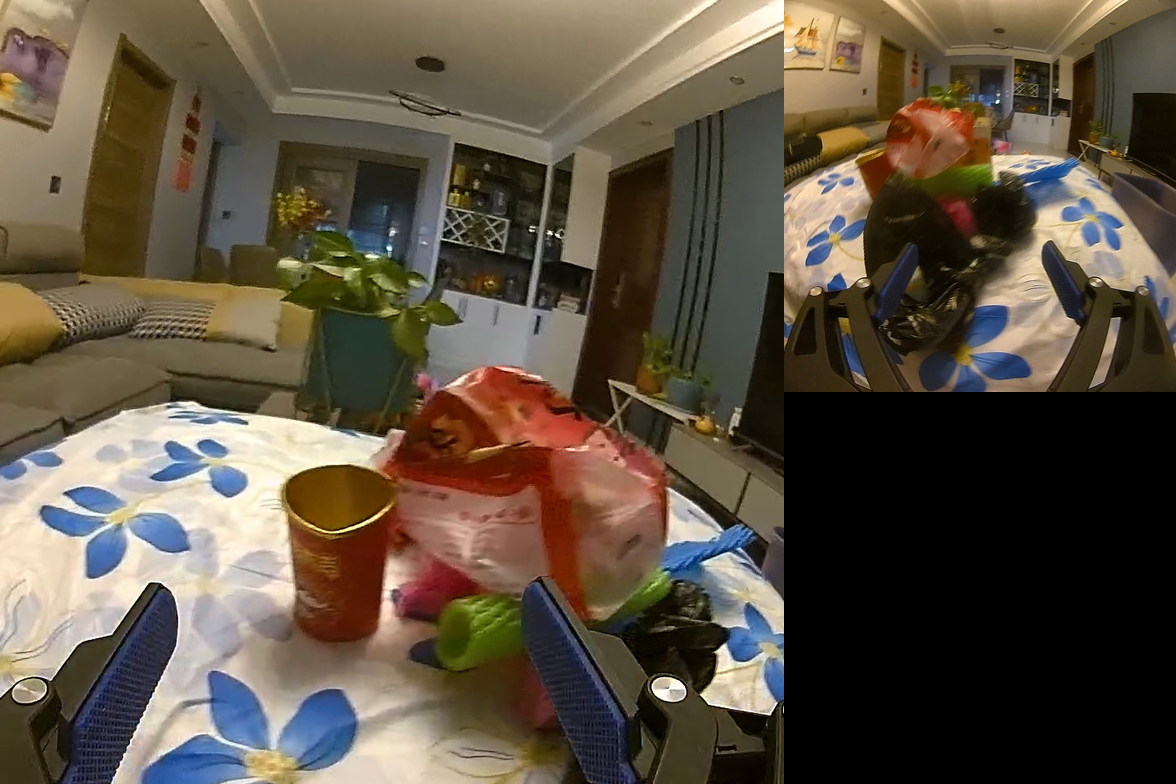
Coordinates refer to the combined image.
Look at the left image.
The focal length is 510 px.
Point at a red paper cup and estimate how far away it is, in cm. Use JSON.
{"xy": [339, 560], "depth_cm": 23.5}
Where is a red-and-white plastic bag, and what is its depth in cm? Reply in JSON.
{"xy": [531, 494], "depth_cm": 21.6}
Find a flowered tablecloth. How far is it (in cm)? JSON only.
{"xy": [22, 594], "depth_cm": 22.1}
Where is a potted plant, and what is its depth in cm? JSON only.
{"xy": [373, 319], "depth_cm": 69.2}
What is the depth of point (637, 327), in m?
3.26
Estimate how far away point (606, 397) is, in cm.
363.9
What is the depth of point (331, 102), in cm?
397.7
